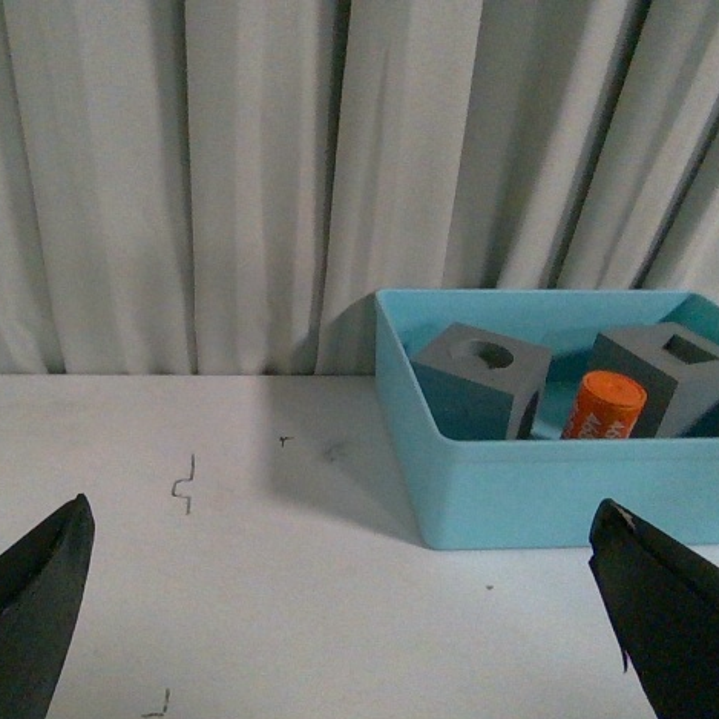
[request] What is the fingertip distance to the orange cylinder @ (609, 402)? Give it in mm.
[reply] 404 mm
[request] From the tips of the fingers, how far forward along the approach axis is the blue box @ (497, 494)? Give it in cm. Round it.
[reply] 23 cm
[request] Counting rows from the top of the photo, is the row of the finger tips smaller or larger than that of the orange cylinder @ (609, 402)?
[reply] larger
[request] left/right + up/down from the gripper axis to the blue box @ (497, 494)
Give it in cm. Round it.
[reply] 14 cm right, 20 cm down
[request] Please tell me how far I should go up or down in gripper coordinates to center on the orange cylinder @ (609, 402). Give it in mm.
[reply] 164 mm down
